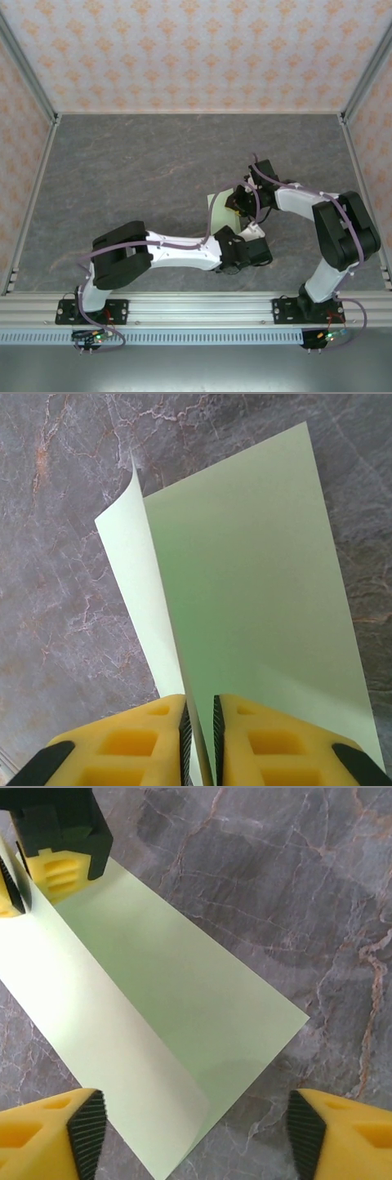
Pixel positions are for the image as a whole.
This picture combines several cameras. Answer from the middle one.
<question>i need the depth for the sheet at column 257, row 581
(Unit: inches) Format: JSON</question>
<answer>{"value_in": 3.8}</answer>
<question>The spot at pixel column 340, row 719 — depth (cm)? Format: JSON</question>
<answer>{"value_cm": 9.5}</answer>
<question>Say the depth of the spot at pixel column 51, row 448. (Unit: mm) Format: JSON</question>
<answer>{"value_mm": 148}</answer>
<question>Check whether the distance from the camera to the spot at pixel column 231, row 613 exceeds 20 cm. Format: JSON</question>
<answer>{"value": false}</answer>
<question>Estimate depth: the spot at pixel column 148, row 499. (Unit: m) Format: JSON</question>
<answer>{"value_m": 0.116}</answer>
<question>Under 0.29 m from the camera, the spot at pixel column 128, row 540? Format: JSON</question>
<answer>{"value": true}</answer>
